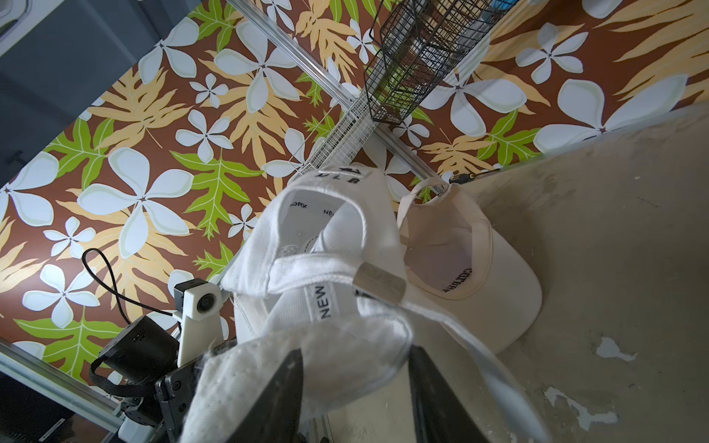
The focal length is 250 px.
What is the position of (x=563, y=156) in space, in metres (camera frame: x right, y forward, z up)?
(0.402, 0.474, 0.114)

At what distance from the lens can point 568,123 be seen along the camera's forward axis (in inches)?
18.98

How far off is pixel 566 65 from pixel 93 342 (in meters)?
1.157

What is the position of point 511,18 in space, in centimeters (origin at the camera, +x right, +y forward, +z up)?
(25.9, 40.6, 30.8)

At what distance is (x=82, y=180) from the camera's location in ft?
2.101

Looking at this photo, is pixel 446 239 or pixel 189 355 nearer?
pixel 189 355

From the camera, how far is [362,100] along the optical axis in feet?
2.386

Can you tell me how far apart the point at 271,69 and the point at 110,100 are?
44.0 cm

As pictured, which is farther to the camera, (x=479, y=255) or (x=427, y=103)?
(x=427, y=103)

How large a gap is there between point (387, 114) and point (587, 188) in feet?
1.738

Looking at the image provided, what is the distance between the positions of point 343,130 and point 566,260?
65.0 cm

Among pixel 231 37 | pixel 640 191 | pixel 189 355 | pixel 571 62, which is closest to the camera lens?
pixel 189 355

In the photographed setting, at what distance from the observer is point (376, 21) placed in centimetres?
54.8

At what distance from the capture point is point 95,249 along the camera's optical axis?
63.7cm

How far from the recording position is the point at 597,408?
9.40 inches

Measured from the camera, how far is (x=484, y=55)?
0.477 meters

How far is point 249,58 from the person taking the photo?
2.535 feet
